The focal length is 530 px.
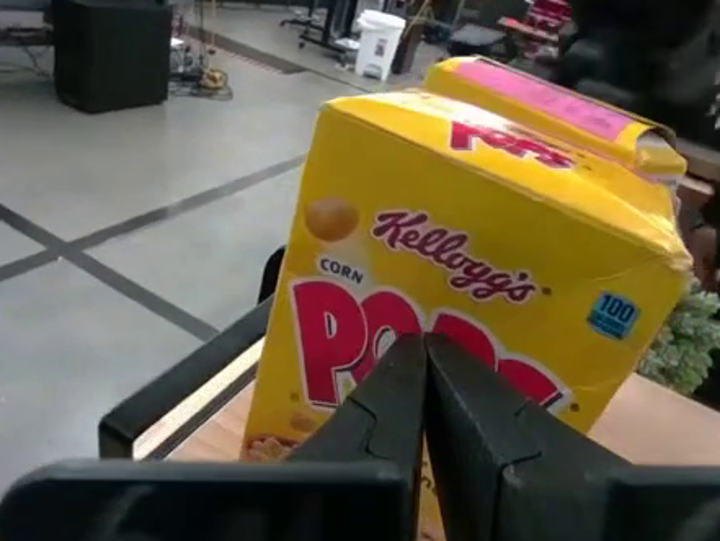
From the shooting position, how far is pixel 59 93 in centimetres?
288.3

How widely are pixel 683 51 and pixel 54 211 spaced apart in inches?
87.60

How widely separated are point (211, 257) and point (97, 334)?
55.8cm

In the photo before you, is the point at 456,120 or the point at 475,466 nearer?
the point at 475,466

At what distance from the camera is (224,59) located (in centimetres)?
446.9

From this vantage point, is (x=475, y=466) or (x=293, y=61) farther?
(x=293, y=61)

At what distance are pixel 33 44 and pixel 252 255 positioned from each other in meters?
2.103

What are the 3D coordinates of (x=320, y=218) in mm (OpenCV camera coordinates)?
(-8, -11, 108)

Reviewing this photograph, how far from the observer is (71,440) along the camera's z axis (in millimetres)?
1249

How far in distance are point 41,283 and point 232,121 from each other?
6.279 feet

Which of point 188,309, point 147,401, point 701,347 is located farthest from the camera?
point 188,309

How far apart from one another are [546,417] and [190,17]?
5.314 m

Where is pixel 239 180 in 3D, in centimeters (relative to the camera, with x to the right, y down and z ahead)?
(-59.7, -44.7, 264.4)

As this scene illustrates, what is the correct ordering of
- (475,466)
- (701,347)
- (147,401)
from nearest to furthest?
(475,466) < (147,401) < (701,347)

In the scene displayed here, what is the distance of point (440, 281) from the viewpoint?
0.331 feet

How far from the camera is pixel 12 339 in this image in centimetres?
146.6

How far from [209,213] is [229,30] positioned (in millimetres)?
3747

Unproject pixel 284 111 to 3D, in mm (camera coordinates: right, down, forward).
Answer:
(-525, -1116, 3733)

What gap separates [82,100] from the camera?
9.213 feet

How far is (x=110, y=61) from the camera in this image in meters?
2.807

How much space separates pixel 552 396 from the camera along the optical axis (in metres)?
0.097

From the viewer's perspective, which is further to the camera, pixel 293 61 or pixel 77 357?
pixel 293 61

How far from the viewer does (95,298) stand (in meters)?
1.680
